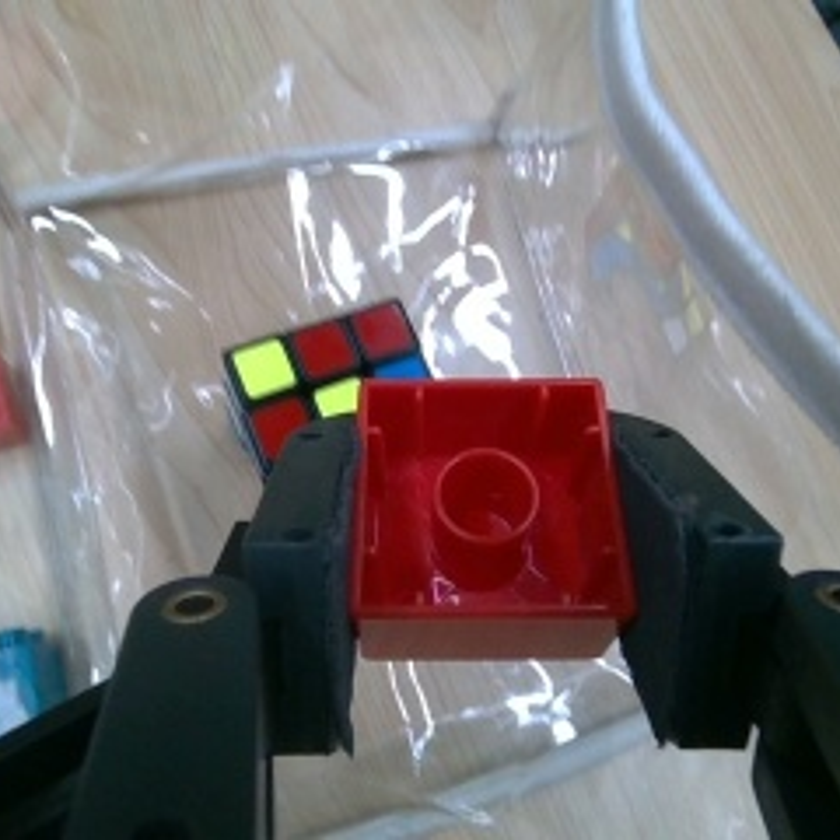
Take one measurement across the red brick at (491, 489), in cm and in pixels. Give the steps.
Real size ≈ 3.7 cm
Opposite edges: (491, 383), (491, 659)
Size in the image = 659 − 383 = 276 px
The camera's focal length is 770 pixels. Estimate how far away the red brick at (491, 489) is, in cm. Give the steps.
Depth = focal length × real size / size in the image = 770 × 3.7 / 276 = 10.3 cm
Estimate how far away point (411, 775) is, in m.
0.246
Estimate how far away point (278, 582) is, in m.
0.071
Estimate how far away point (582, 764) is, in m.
0.254
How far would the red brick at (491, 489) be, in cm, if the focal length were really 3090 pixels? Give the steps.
Depth = focal length × real size / size in the image = 3090 × 3.7 / 276 = 41.4 cm
